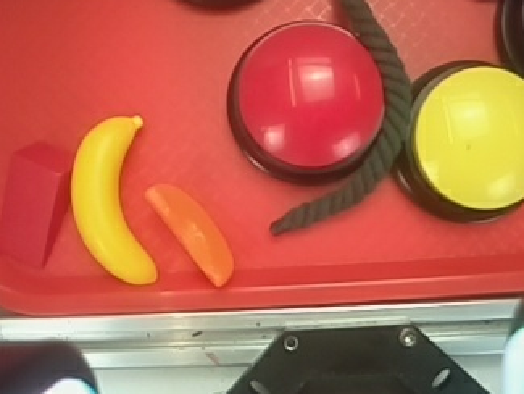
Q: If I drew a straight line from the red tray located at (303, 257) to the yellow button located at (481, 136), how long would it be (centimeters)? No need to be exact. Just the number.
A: 11
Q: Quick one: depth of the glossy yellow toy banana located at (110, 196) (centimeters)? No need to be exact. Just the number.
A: 27
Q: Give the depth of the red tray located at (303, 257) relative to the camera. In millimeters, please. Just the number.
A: 290
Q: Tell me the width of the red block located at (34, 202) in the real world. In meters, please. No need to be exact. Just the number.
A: 0.03
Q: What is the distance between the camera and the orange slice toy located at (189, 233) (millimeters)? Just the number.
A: 270
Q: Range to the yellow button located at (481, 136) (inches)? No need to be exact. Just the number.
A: 10
